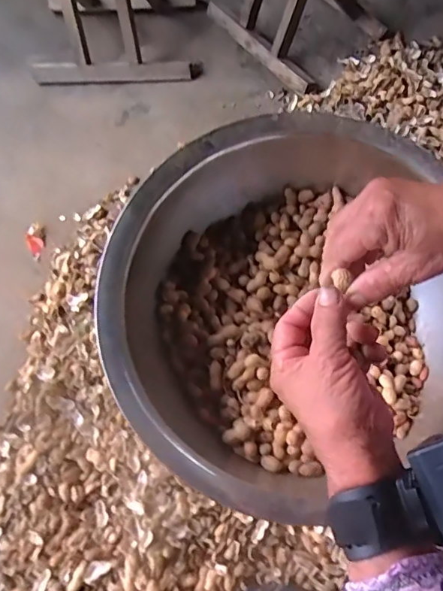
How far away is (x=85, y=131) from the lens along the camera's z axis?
3.155 feet

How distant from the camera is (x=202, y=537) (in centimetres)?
64.5

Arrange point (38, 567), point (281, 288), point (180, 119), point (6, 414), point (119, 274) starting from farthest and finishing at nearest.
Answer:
point (180, 119) → point (6, 414) → point (38, 567) → point (281, 288) → point (119, 274)

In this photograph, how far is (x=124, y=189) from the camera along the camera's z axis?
89.6 cm

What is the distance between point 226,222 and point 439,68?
0.502 metres

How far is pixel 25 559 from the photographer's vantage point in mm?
715

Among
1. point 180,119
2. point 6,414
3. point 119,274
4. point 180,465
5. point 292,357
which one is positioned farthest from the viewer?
point 180,119

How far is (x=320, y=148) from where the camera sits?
590 mm

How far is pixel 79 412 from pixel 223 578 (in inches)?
12.25

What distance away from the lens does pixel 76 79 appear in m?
0.990

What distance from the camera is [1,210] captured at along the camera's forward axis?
36.79 inches

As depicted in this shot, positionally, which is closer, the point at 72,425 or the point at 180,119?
the point at 72,425

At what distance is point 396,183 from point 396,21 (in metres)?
0.843

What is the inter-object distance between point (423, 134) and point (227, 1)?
569 millimetres

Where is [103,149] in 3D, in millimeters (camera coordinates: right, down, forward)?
(-212, -280, 941)

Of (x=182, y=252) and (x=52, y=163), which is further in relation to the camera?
(x=52, y=163)

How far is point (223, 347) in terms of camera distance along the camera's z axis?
23.28 inches

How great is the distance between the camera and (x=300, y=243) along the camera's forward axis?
25.33 inches

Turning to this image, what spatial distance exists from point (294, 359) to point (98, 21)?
37.37 inches

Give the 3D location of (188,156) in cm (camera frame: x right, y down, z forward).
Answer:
(-3.3, -16.4, 56.4)

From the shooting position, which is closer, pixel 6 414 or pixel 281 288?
pixel 281 288

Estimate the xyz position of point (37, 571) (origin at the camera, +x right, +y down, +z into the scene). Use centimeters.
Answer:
(-24.0, 37.6, 70.0)

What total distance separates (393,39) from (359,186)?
45.4 centimetres
